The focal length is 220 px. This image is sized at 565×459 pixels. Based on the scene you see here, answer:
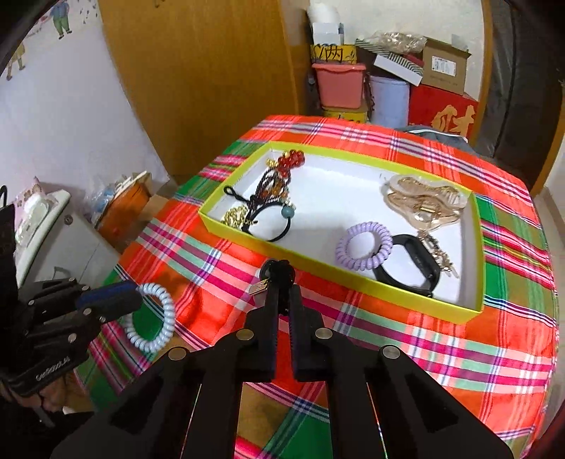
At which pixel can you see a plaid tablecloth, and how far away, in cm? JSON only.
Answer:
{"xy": [441, 357], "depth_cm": 11.9}

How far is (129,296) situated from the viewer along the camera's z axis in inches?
5.15

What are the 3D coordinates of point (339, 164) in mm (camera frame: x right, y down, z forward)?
(73, -91, 256)

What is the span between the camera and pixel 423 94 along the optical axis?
2.203 feet

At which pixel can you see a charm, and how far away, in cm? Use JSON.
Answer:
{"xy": [274, 270], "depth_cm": 13.6}

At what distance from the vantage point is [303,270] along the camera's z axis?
189 millimetres

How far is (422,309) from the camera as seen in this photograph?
141mm

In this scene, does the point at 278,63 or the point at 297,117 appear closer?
the point at 297,117

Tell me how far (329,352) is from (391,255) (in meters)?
0.143

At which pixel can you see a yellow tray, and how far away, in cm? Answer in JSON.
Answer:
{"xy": [353, 279], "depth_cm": 15.4}

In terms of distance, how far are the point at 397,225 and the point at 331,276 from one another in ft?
0.314

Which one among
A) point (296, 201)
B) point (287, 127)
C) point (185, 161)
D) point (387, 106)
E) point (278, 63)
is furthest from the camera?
point (185, 161)

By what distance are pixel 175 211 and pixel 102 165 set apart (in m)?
0.885

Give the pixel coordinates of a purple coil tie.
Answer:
(364, 247)

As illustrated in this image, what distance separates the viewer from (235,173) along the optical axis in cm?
24.8

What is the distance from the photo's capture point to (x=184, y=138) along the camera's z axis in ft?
2.845

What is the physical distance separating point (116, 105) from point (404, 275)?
48.28 inches

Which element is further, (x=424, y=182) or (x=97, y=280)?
(x=97, y=280)

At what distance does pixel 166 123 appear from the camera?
0.804m

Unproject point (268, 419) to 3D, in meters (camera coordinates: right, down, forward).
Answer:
(-0.009, 0.134, 0.118)

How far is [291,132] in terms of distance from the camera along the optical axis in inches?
13.96
